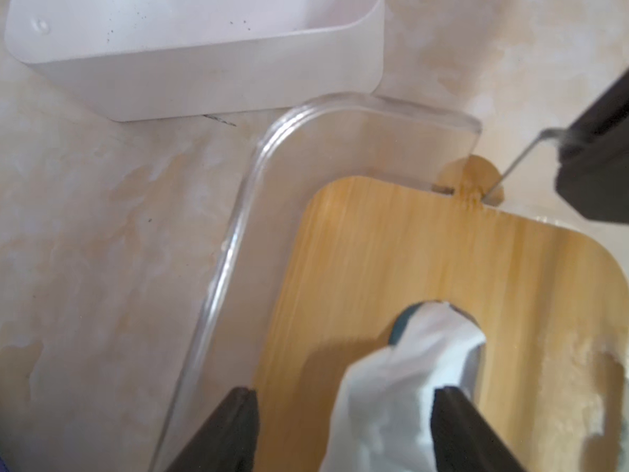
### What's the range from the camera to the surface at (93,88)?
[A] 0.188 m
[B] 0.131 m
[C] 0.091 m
[A]

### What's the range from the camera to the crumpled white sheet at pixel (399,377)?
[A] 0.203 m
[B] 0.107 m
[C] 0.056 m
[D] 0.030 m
[B]

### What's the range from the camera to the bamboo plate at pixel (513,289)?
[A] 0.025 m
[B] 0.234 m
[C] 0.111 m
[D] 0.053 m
[C]

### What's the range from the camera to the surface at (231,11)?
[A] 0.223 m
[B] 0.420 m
[A]

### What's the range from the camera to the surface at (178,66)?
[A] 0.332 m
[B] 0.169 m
[B]

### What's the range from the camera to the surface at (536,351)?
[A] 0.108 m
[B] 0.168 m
[A]

